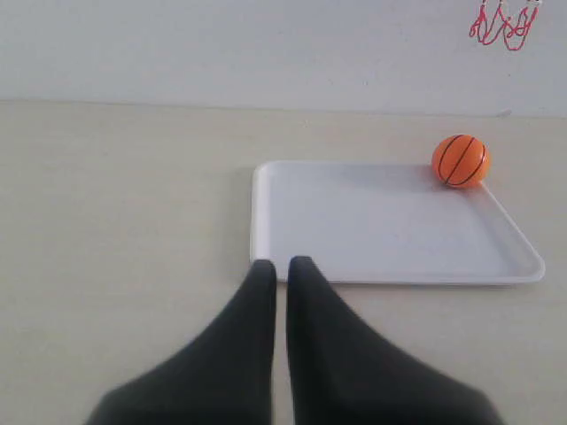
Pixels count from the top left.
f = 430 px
From the camera's own point of view, is the ball toward its left or right?
a. right
b. left
a
Suppose the image is mirrored so that its top and bottom trade places. Is the ball then on the right or left side?
a. right
b. left
a
If an object sitting exactly at the photo's centre swapped places with the white tray at <390, 257>, which way would the white tray at <390, 257> move, left or right?
a. left
b. right
a
